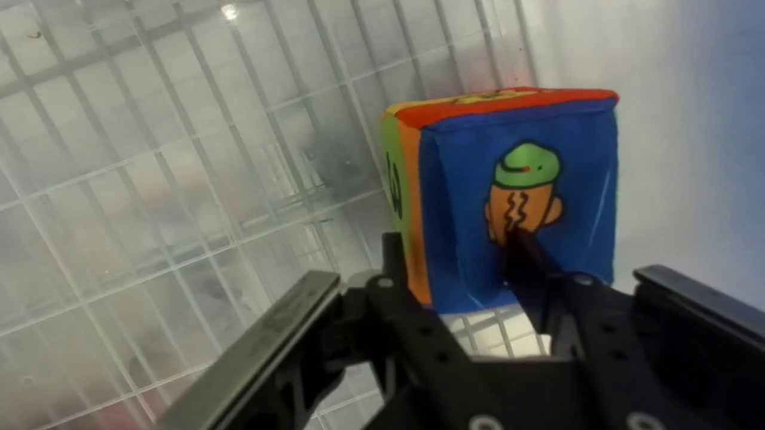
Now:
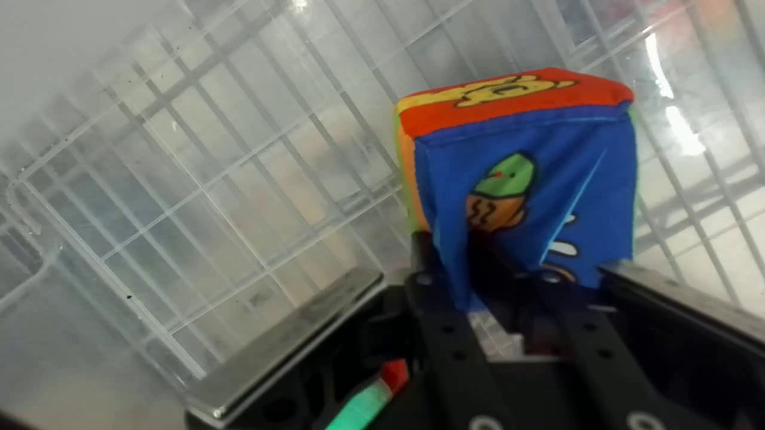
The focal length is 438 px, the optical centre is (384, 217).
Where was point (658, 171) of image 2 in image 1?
hidden
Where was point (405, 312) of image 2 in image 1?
on the gripper
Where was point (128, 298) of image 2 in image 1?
out of view
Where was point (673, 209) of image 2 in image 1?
hidden
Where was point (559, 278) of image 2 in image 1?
on the gripper
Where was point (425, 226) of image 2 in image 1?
moved
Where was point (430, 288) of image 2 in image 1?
on the gripper
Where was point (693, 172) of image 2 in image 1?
hidden
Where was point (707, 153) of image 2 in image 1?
hidden
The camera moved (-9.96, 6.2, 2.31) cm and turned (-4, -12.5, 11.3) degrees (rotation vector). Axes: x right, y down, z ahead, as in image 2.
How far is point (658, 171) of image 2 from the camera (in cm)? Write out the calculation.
In image 1: hidden, so can't triangulate
Depth by eye ≈ 23.2 cm
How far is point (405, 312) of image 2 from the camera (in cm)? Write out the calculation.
In image 1: it moves with the camera, so can't triangulate
Depth by eye ≈ 11.5 cm
